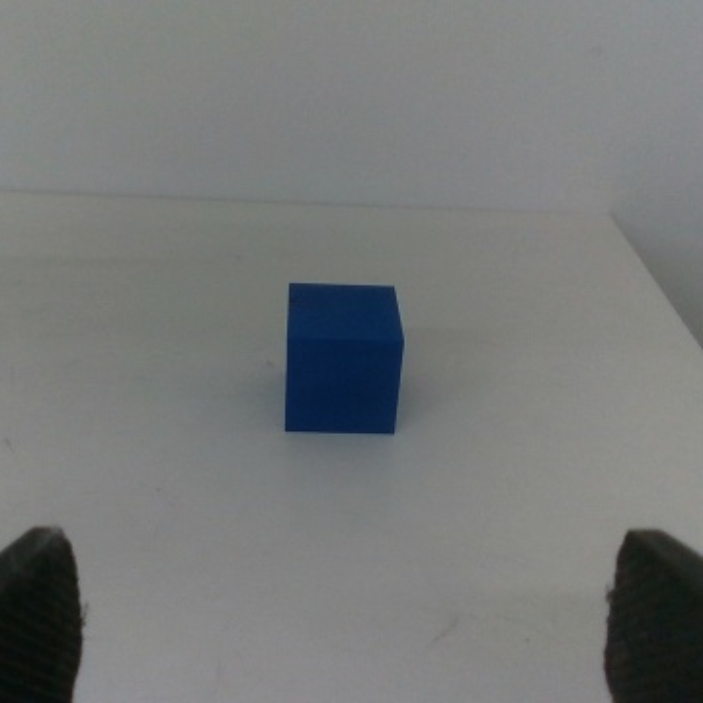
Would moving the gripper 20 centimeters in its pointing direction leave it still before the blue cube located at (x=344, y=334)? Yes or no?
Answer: yes
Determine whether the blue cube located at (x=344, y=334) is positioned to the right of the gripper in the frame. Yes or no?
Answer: yes
